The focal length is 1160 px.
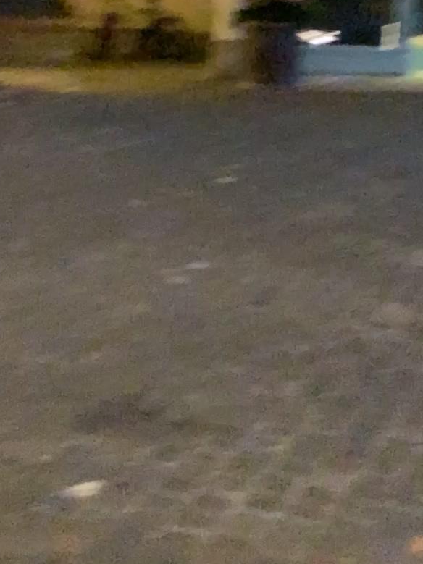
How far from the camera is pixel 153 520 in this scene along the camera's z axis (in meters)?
2.74

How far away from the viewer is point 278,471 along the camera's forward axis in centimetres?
303

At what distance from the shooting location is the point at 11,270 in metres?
4.63

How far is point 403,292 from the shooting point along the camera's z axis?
15.4 feet

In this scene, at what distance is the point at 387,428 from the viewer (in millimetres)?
3366

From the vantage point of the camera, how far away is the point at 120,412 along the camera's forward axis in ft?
11.0

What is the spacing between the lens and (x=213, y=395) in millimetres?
3515
